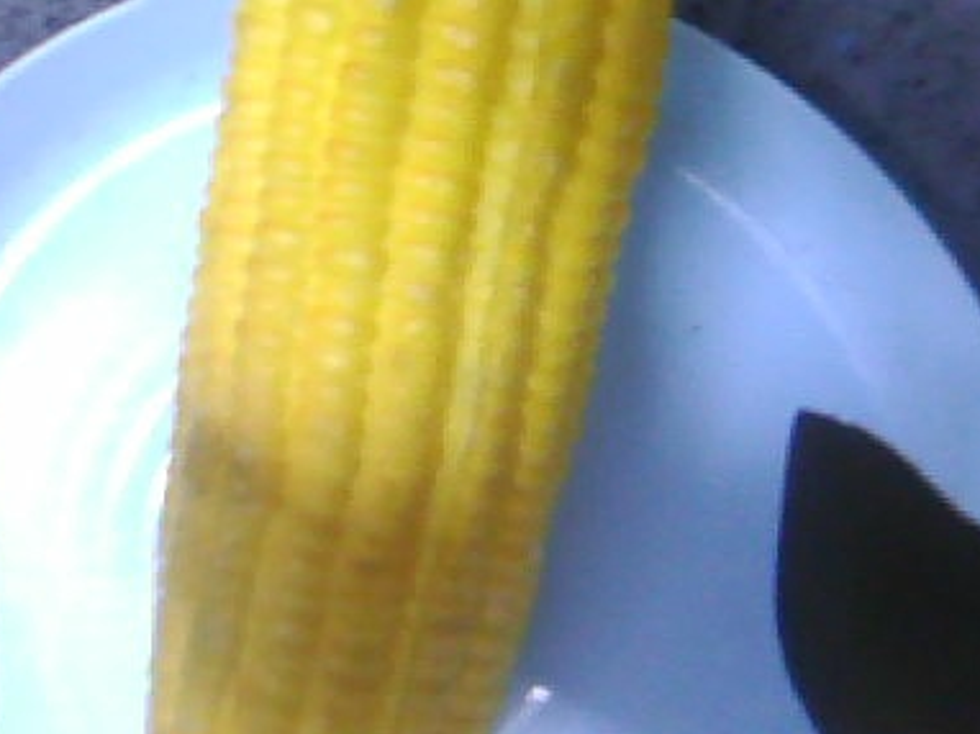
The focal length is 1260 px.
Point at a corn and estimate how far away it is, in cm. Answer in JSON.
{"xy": [457, 1], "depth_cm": 13.5}
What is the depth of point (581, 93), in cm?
13.7
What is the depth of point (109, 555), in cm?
19.4
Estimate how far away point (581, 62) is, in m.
0.137
